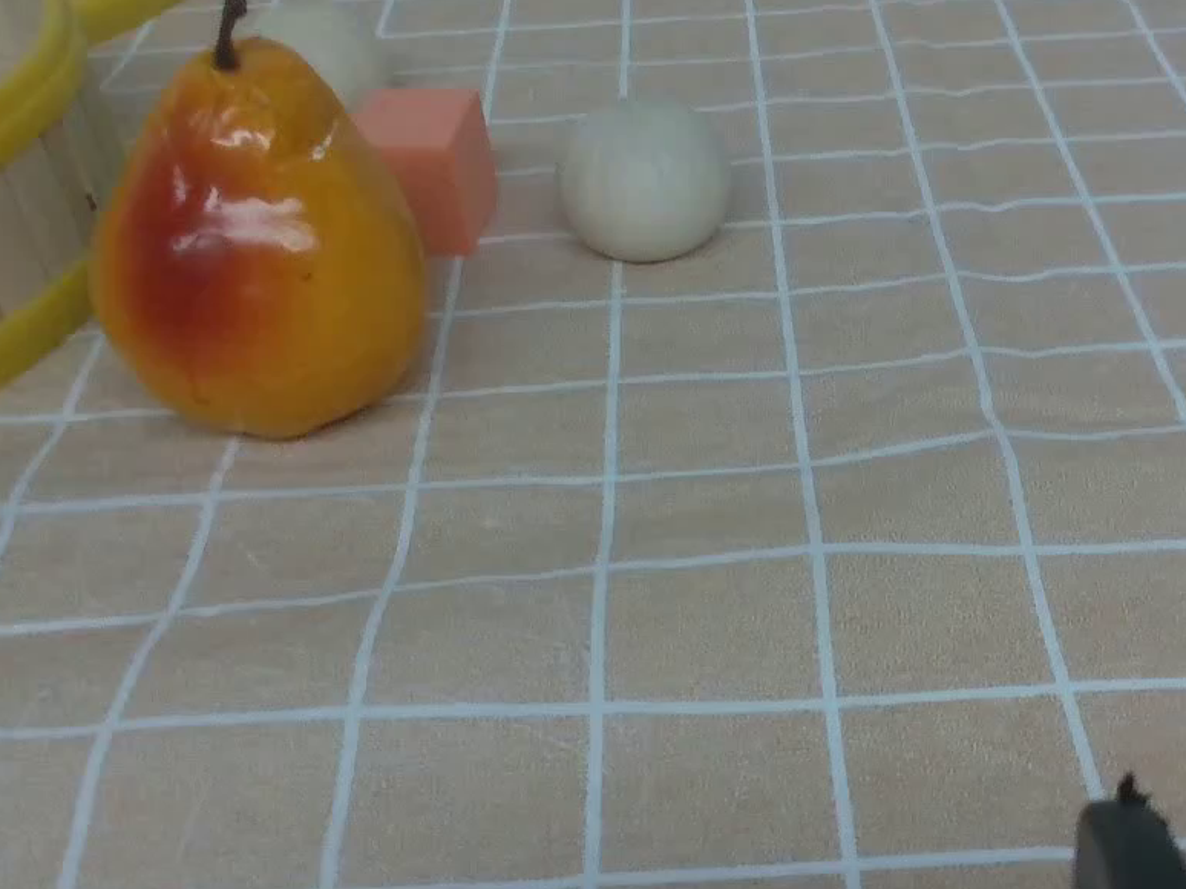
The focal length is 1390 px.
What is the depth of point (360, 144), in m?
0.341
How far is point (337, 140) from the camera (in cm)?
33.1
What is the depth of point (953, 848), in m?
0.263
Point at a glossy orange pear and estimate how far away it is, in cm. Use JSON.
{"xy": [253, 268], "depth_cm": 32.2}
